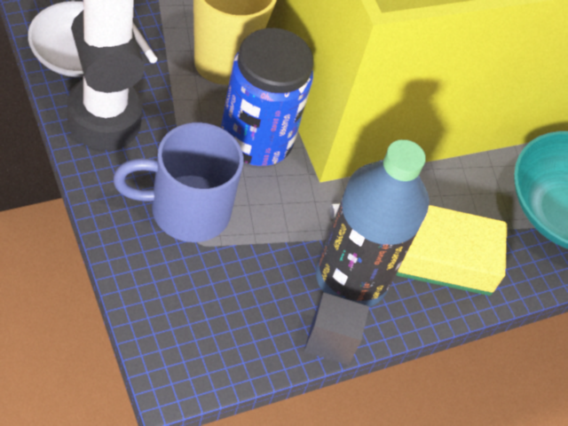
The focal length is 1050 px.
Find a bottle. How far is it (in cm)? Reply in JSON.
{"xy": [374, 226], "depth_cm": 83.6}
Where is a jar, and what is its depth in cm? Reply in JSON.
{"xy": [268, 94], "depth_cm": 92.4}
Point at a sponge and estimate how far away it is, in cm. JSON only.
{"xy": [457, 251], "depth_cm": 95.0}
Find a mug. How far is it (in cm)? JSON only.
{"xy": [194, 168], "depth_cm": 97.9}
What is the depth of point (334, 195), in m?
1.009
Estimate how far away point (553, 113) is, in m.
1.053
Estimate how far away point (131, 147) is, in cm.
100.0
